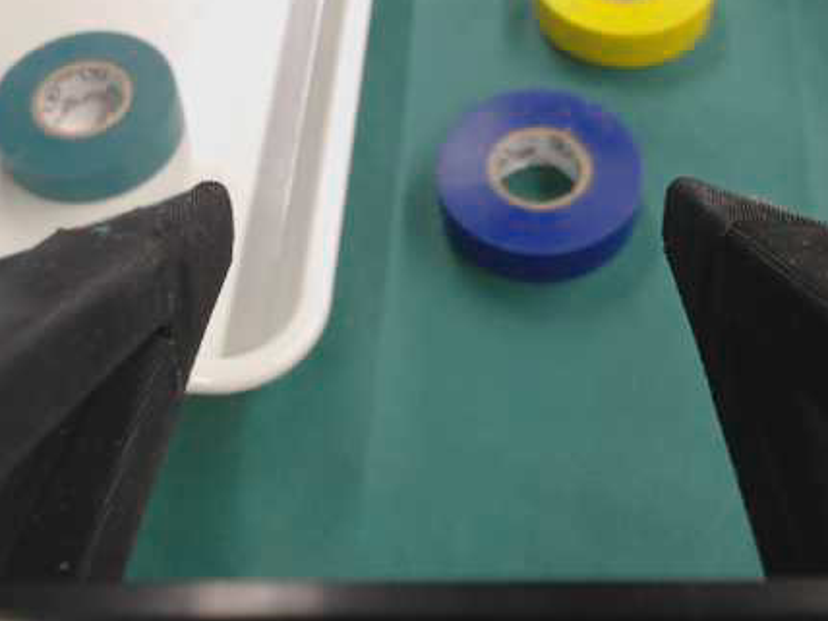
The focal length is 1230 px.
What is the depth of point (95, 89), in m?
0.476
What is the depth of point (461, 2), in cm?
52.4
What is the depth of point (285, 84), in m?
0.497
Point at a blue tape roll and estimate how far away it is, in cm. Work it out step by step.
Pixel: (527, 240)
Edges: (438, 185), (641, 185)
Apparent span = 641 - 438 = 203 px
Real span ~ 7.2 cm
Distance = focal length * real span / apparent span = 1230 * 7.2 / 203 = 43.6 cm
